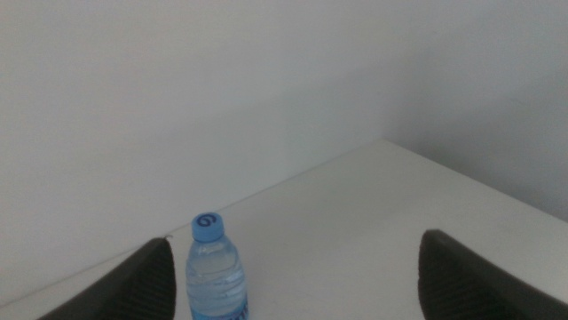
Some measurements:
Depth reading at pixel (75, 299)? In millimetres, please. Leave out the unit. 84
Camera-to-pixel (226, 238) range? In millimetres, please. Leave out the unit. 422
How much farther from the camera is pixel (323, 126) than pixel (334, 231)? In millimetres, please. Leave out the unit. 128
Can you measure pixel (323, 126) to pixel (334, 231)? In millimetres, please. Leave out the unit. 219
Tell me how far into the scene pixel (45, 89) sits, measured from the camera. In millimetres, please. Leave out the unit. 456
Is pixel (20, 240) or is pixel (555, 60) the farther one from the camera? pixel (555, 60)
